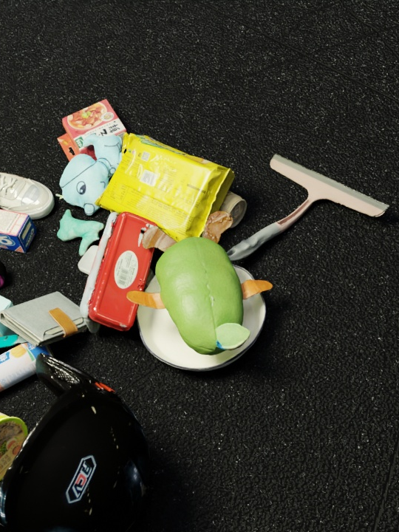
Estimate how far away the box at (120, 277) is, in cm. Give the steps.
Edge pixels: (131, 213), (95, 332)
Physical size ≈ 20.6 cm
Size in the image = √((131 − 95)² + (332 − 213)²) = 124 px
Focal length ≈ 680 px
Distance = focal length × physical size / size in the image = 680 × 20.6 / 124 = 113.0 cm
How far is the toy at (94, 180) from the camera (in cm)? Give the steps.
Edge pixels: (120, 136), (85, 213)
Physical size ≈ 16.2 cm
Size in the image = √((120 − 85)² + (213 − 136)²) = 85 px
Distance = focal length × physical size / size in the image = 680 × 16.2 / 85 = 129.6 cm
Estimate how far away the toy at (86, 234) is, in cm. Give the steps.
Edge pixels: (59, 220), (99, 238)
Physical size ≈ 8.0 cm
Size in the image = √((99 − 59)² + (238 − 220)²) = 44 px
Distance = focal length × physical size / size in the image = 680 × 8.0 / 44 = 123.6 cm
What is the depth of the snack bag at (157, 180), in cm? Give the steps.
Edge pixels: (117, 168), (219, 209)
Physical size ≈ 19.4 cm
Size in the image = √((219 − 117)² + (209 − 168)²) = 110 px
Distance = focal length × physical size / size in the image = 680 × 19.4 / 110 = 119.9 cm
